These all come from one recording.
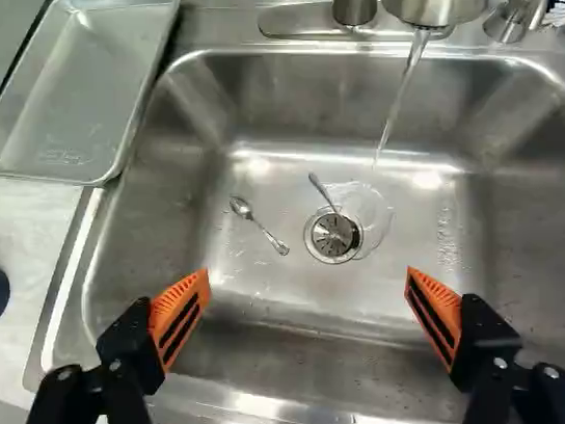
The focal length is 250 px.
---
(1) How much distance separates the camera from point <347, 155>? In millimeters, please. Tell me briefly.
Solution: Point <347, 155> is at a depth of 482 mm.
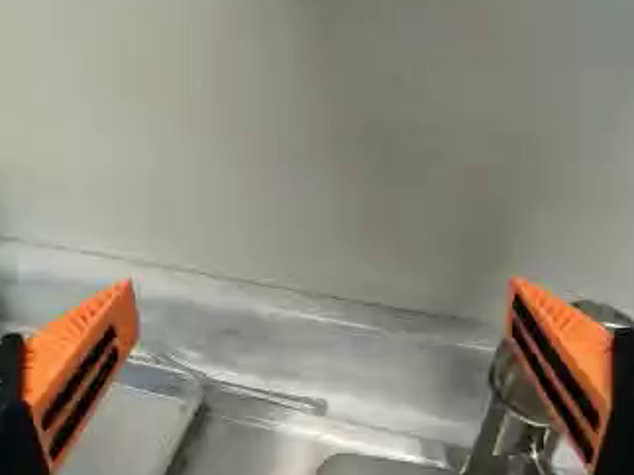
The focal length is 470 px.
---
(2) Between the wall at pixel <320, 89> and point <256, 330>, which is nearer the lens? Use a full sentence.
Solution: Of the wall at pixel <320, 89> and point <256, 330>, the one nearer the lens is the wall at pixel <320, 89>.
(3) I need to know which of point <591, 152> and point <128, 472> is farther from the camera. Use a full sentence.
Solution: Of the pair point <591, 152> and point <128, 472>, the one farther out is point <128, 472>.
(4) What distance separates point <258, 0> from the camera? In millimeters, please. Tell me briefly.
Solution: Point <258, 0> lies at roughly 282 mm from the camera.
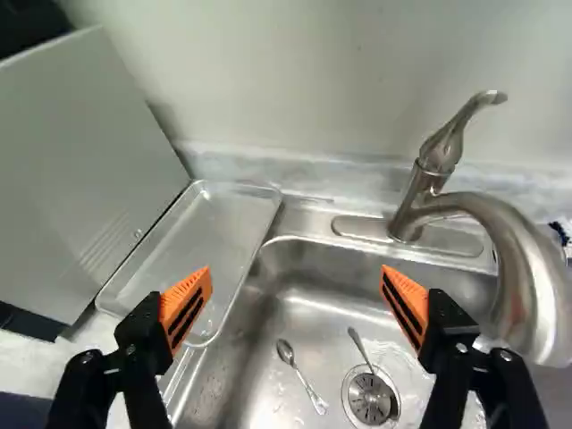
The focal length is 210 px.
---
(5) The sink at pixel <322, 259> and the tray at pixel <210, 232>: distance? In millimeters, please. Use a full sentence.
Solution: Between the sink at pixel <322, 259> and the tray at pixel <210, 232>, the distance is 238 mm.
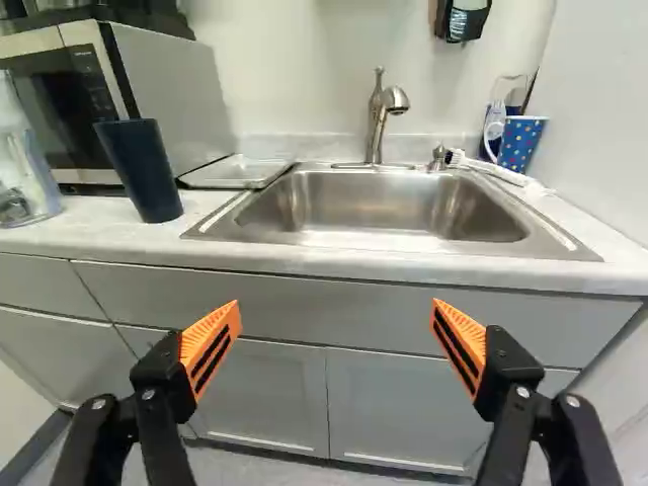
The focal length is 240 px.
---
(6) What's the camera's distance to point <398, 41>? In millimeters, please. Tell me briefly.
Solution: Looking through the camera, point <398, 41> is about 674 mm away.
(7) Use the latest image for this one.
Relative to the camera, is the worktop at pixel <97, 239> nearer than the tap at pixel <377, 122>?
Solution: yes
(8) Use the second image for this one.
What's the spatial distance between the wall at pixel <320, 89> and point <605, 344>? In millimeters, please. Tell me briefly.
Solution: The wall at pixel <320, 89> and point <605, 344> are 229 mm apart.
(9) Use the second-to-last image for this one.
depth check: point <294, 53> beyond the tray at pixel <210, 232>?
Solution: no
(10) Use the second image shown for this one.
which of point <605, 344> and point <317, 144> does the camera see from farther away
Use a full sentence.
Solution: Of point <605, 344> and point <317, 144>, the camera is farther from point <317, 144>.
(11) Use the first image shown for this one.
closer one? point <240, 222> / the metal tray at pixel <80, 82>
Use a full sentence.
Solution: Checking point <240, 222> against the metal tray at pixel <80, 82>, the one with less depth is the metal tray at pixel <80, 82>.
